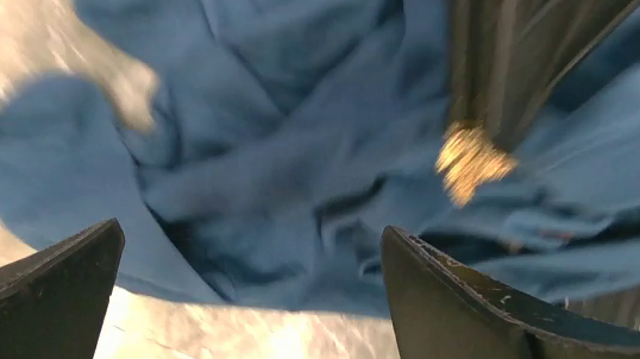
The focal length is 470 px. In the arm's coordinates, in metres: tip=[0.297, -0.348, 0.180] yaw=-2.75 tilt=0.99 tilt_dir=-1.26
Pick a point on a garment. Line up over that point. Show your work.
Garment: pixel (283, 13)
Spot straight below the gripper: (230, 232)
Error right in the image ≈ 0.033 m
Error up in the image ≈ 0.149 m
Image right, in the arm's axes = (cos(yaw), sin(yaw)) = (cos(-2.75), sin(-2.75)) = (-0.924, -0.382)
Image up, in the arm's axes = (-sin(yaw), cos(yaw)) = (0.382, -0.924)
Move = error right × image right + error up × image up = 0.033 × (-0.924, -0.382) + 0.149 × (0.382, -0.924) = (0.026, -0.150) m
Goal = tip + move = (0.297, -0.348) + (0.026, -0.150) = (0.323, -0.498) m
Distance to move = √(0.026² + (-0.150)²) = 0.152 m
Lined up to begin with (within 0.02 m)? 0.152 ≥ 0.02, so no
